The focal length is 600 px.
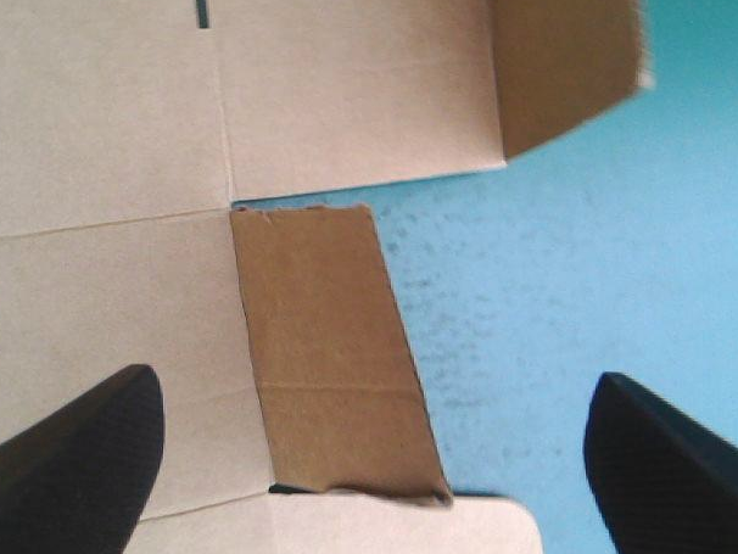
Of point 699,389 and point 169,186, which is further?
point 699,389

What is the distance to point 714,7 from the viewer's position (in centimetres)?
25.9

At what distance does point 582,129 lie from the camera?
0.804 ft

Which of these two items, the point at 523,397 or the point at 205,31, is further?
the point at 523,397

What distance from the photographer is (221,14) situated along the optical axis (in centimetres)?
20.6

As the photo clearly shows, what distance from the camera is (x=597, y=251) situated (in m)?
0.250

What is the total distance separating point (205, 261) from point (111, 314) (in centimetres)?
3.5

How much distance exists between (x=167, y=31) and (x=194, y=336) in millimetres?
104

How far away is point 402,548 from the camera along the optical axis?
233 millimetres

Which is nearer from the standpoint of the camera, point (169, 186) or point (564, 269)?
point (169, 186)

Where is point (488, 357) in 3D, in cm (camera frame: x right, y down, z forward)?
(4.8, 3.2, 24.0)

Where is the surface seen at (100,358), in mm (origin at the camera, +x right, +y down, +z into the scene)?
(-88, 27, 201)

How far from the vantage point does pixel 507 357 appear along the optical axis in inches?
9.53

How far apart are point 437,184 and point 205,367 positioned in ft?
0.356

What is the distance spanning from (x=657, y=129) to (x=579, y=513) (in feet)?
0.535

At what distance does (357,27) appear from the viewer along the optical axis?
0.717ft

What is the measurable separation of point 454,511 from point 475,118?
0.153 metres

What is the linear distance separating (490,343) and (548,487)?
0.064 metres

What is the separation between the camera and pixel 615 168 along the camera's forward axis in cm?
25.0

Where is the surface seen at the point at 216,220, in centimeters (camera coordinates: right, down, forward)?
(-5.3, -2.0, 20.9)

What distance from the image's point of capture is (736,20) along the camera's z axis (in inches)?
10.33
